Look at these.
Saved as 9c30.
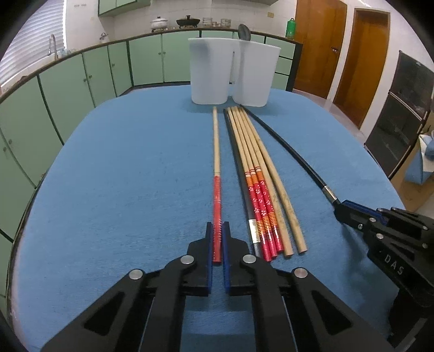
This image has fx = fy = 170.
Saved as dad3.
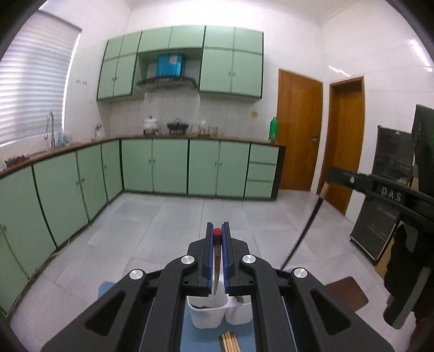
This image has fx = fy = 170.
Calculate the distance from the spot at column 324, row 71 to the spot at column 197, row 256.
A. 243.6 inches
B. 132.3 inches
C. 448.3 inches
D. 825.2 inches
B. 132.3 inches
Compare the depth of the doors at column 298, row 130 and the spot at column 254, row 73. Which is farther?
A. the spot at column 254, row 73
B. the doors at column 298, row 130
B. the doors at column 298, row 130
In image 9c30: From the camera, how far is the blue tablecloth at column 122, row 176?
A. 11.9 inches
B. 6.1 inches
B. 6.1 inches
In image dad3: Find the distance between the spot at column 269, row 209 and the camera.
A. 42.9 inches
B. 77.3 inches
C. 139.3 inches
B. 77.3 inches
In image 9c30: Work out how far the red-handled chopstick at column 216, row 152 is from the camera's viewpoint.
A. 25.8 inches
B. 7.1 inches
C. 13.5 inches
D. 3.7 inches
B. 7.1 inches
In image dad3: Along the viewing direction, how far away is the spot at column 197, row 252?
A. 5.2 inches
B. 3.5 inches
B. 3.5 inches
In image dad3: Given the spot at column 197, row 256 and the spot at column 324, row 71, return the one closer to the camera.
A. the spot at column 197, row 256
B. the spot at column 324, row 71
A. the spot at column 197, row 256
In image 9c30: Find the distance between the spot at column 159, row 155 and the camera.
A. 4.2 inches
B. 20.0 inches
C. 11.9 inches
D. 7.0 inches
D. 7.0 inches
